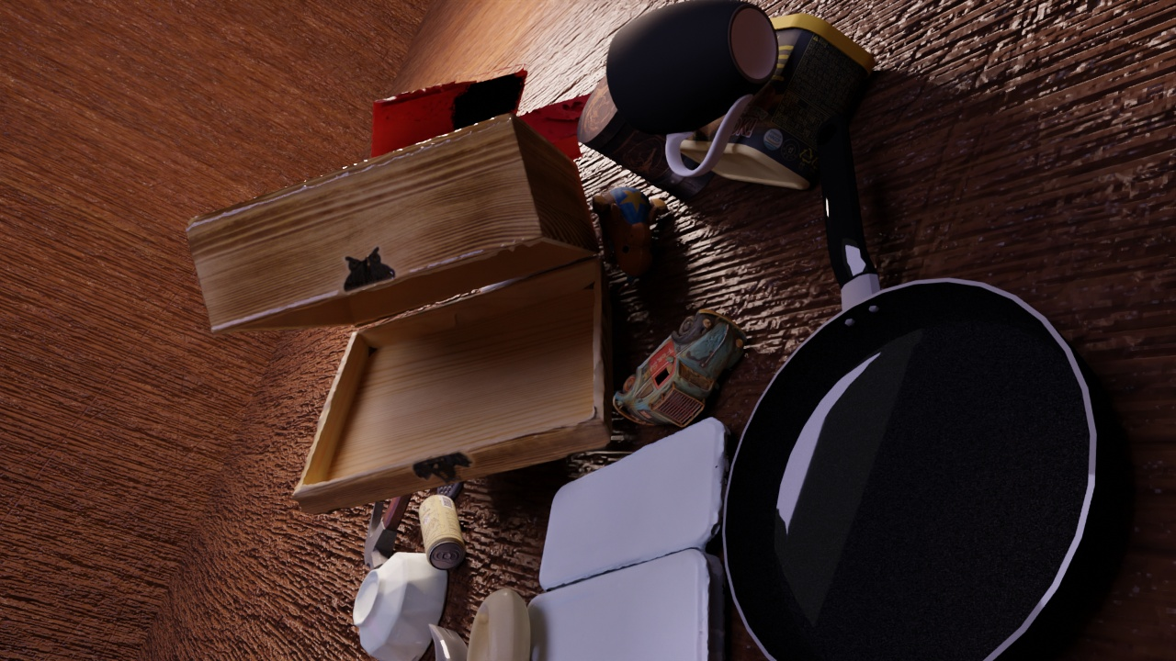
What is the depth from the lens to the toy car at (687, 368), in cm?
59.3
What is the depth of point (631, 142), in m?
0.684
